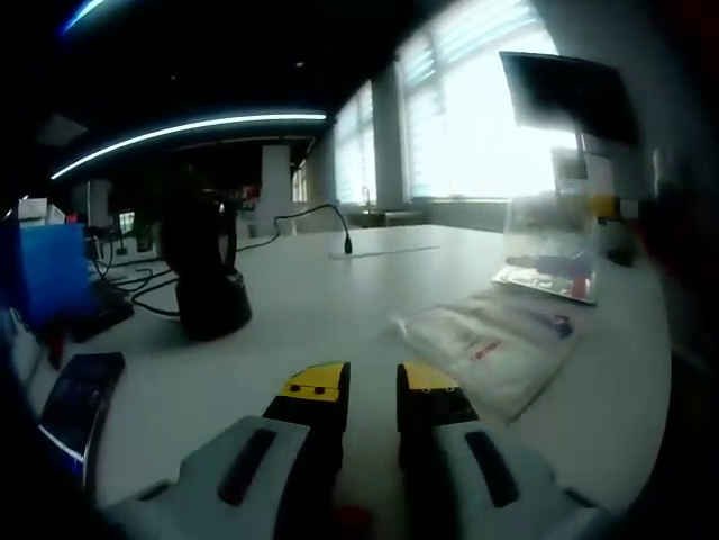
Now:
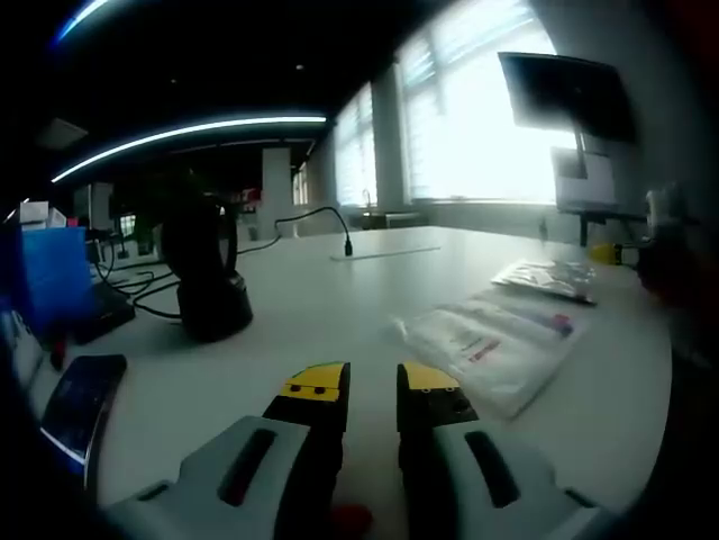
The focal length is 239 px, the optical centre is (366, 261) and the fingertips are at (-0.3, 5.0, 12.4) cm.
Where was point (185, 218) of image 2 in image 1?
[188, 214]
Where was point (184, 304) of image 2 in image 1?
[183, 301]
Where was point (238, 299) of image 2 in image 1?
[237, 297]
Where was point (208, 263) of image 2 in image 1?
[207, 260]
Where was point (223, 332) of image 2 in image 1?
[221, 330]
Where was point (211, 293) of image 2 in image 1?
[210, 290]
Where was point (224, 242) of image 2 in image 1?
[223, 239]
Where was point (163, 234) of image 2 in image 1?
[162, 231]
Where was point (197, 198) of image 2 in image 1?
[196, 195]
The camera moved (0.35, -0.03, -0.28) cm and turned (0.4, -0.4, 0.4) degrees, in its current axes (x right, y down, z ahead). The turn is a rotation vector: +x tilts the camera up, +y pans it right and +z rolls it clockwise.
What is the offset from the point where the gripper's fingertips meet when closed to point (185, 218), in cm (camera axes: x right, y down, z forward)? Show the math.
In image 1: (188, 214)
Lens distortion: too large to triangulate
Estimated depth: about 16.7 cm
Right of the camera: about -16.2 cm
Down from the camera: about -3.8 cm
From the fingertips = (right, down, depth) - fingertips = (-16.2, -3.8, 16.7) - (-0.3, 5.0, 12.4) = (-15.9, -8.8, 4.3) cm
Between the fingers? no
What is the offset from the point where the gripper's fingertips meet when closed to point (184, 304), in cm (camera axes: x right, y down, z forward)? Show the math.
In image 1: (183, 301)
Lens distortion: too large to triangulate
Estimated depth: about 17.9 cm
Right of the camera: about -17.6 cm
Down from the camera: about 4.2 cm
From the fingertips = (right, down, depth) - fingertips = (-17.6, 4.2, 17.9) - (-0.3, 5.0, 12.4) = (-17.3, -0.8, 5.5) cm
Between the fingers? no
